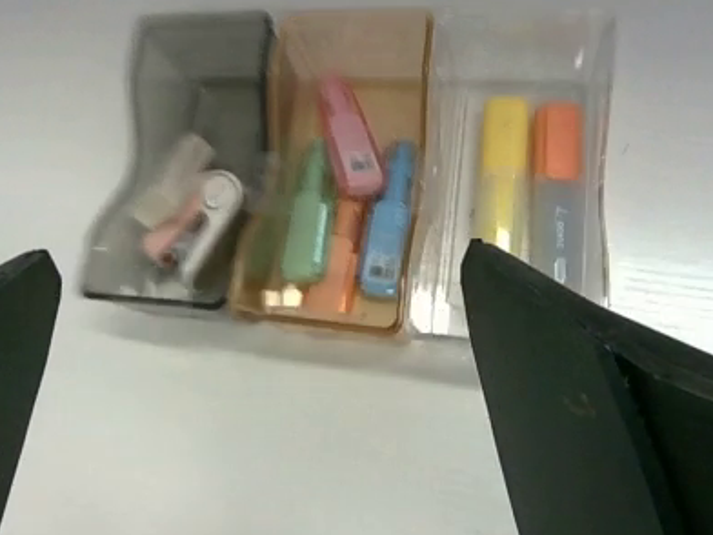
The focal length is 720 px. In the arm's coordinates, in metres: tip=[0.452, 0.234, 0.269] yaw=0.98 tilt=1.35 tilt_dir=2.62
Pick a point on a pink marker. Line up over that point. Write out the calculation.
Pink marker: pixel (355, 157)
Where the gripper would land: (414, 419)
Error right in the picture ≈ -0.016 m
Error up in the picture ≈ 0.134 m
Picture right, in the arm's axes = (cos(yaw), sin(yaw)) = (cos(0.98), sin(0.98)) = (0.557, 0.830)
Picture up, in the arm's axes = (-sin(yaw), cos(yaw)) = (-0.830, 0.557)
Move = error right × picture right + error up × picture up = -0.016 × (0.557, 0.830) + 0.134 × (-0.830, 0.557) = (-0.120, 0.061) m
Target = tip + move = (0.452, 0.234) + (-0.120, 0.061) = (0.332, 0.295) m
Length of the move = √((-0.120)² + 0.061²) = 0.135 m
Lined up before moving (within 0.02 m)? 0.135 ≥ 0.02, so no
